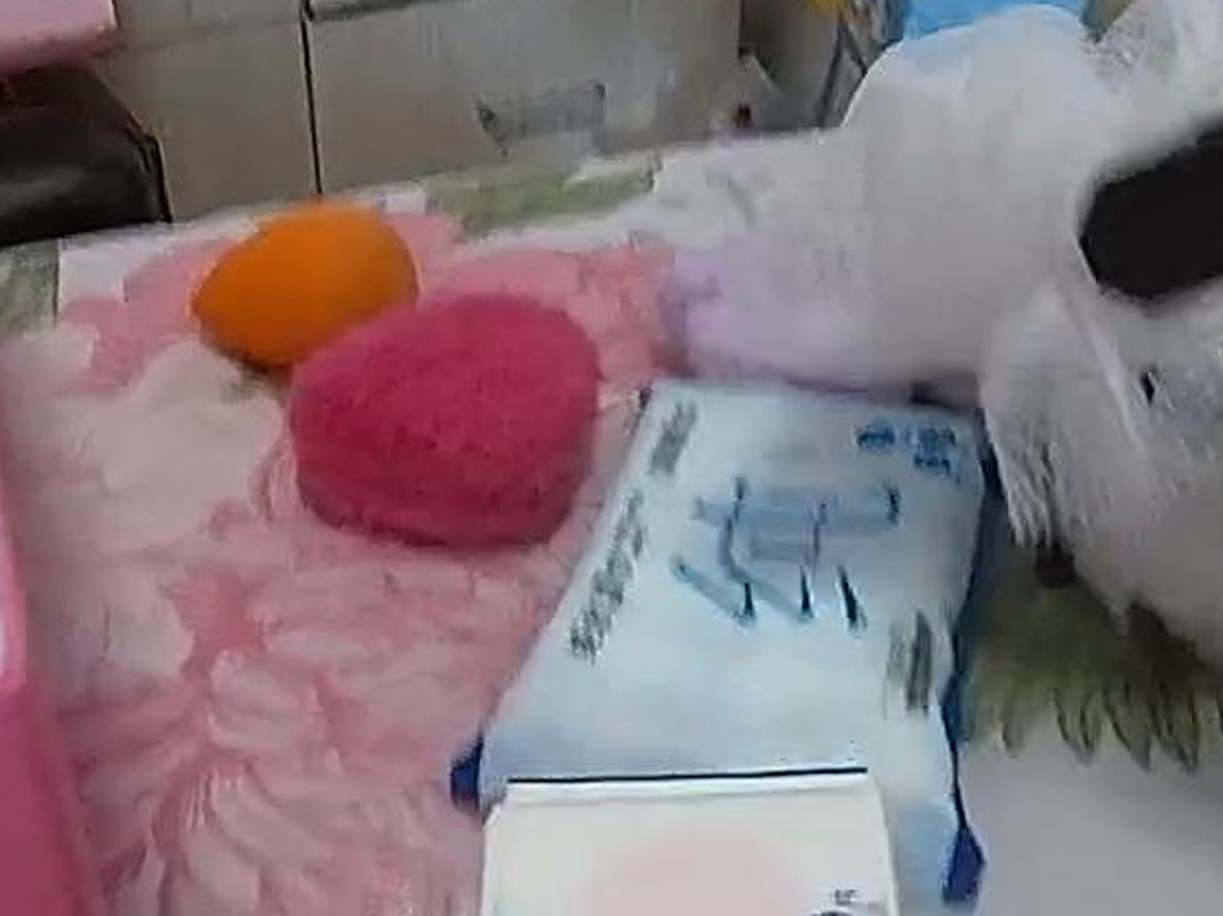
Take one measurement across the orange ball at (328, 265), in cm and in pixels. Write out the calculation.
Physical size ~ 5.2 cm
Endpoints: (206, 341), (395, 225)
Apparent size = sqrt((395 - 206)**2 + (341 - 225)**2) = 222 px
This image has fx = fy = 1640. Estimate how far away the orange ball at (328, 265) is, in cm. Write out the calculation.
Depth = focal length * physical size / apparent size = 1640 * 5.2 / 222 = 38.4 cm
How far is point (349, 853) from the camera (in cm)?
25.6
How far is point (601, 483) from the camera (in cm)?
34.1
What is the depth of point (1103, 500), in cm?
28.6
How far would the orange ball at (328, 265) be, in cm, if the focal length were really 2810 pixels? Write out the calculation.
Depth = focal length * physical size / apparent size = 2810 * 5.2 / 222 = 65.8 cm
